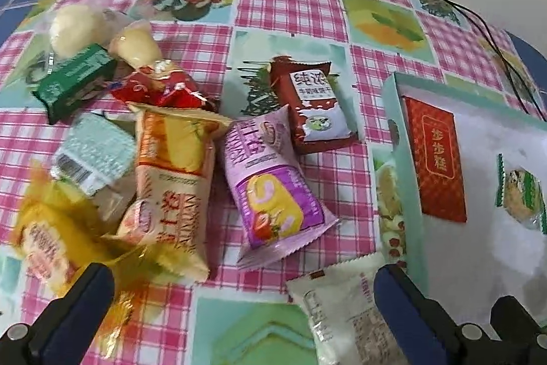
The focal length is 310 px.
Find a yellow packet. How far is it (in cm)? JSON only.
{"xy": [166, 214], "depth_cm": 16.5}
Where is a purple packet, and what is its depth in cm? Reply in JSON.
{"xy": [284, 217], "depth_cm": 17.3}
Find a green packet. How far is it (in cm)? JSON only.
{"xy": [82, 76], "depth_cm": 22.3}
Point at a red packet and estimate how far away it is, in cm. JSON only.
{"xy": [432, 128], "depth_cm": 23.8}
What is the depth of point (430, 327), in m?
0.066
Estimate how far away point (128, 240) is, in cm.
16.1
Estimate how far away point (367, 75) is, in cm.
28.1
